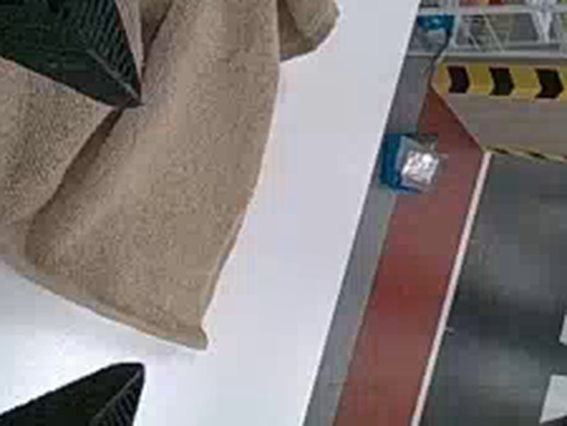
Query: closer to camera: point (x=253, y=79) or point (x=543, y=107)?
Result: point (x=253, y=79)
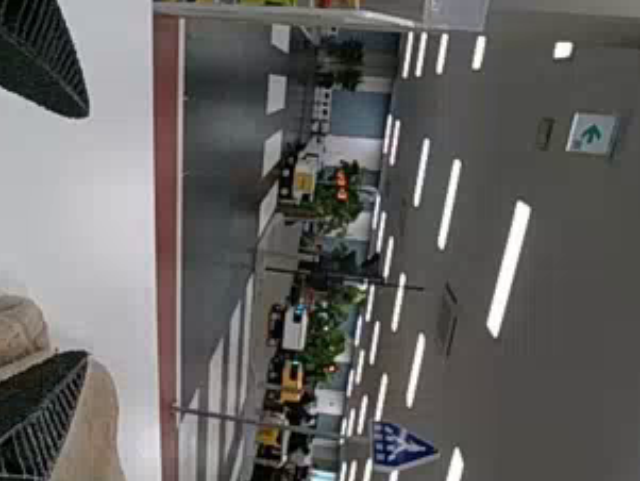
Query: closer to camera: point (x=417, y=122) or point (x=634, y=337)?
Result: point (x=634, y=337)
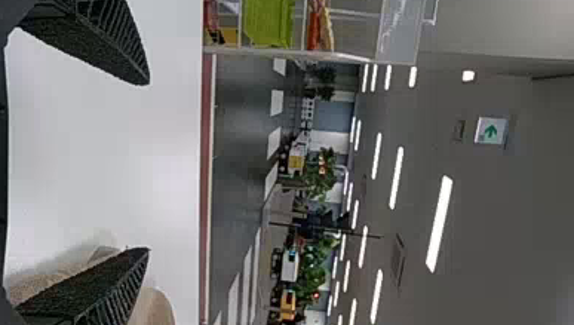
Query: closer to camera: the towel at (x=152, y=319) or point (x=229, y=247)?
Result: towel at (x=152, y=319)
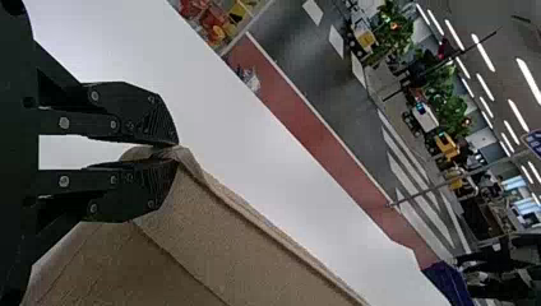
Query: closer to camera: the blue sign at (x=535, y=139) or point (x=397, y=186)?
Result: blue sign at (x=535, y=139)
